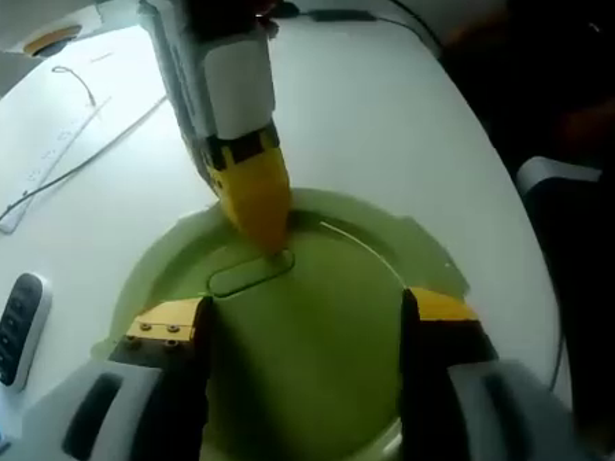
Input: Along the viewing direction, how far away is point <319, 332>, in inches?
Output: 4.7 in
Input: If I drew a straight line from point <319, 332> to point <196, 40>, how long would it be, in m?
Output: 0.119 m
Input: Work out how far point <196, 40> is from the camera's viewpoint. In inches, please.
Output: 2.7 in
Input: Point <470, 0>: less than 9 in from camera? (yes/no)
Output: no
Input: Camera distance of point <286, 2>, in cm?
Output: 59.0 cm
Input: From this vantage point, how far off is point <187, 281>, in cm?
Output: 13.2 cm
